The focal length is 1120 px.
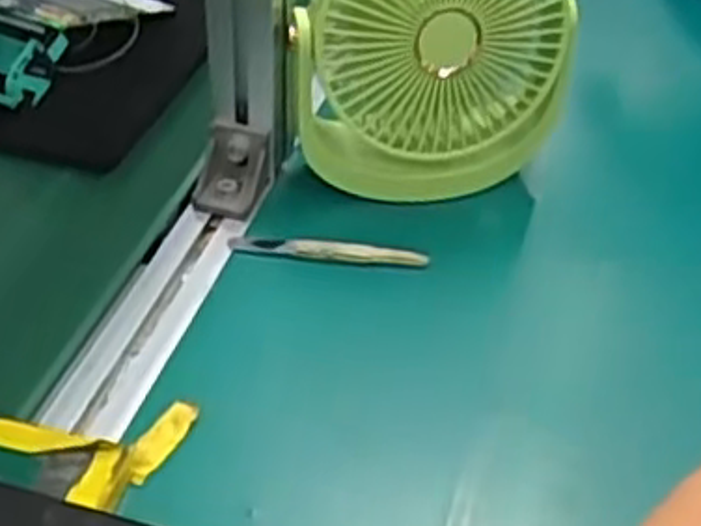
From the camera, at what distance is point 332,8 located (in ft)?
2.027

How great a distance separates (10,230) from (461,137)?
11.41 inches

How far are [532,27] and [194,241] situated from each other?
0.764ft

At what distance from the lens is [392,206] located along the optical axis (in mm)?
681

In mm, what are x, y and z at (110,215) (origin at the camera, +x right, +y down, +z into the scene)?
(-150, -30, 710)

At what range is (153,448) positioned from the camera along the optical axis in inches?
21.04

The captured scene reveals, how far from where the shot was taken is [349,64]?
0.636m

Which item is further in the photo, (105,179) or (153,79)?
(153,79)

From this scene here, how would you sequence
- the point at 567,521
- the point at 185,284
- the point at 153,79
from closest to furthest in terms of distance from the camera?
the point at 567,521 < the point at 185,284 < the point at 153,79

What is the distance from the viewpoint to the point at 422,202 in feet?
2.246

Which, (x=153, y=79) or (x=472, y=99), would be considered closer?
(x=472, y=99)

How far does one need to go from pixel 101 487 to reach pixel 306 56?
0.271 metres

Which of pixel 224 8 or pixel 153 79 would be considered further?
pixel 153 79

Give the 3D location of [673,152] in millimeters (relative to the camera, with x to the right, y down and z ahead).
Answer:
(276, -95, 947)

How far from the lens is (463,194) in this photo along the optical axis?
0.694 metres

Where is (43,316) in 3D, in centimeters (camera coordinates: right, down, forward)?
(-20.0, 3.4, 74.3)

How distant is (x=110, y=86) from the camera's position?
76.5 cm

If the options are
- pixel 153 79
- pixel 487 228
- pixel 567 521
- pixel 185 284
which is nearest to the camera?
pixel 567 521

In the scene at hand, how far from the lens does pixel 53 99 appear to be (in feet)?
2.397

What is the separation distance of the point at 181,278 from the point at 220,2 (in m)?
0.160

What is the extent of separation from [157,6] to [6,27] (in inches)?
4.87

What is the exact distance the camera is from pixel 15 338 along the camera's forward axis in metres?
0.750

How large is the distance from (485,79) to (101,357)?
0.882 feet
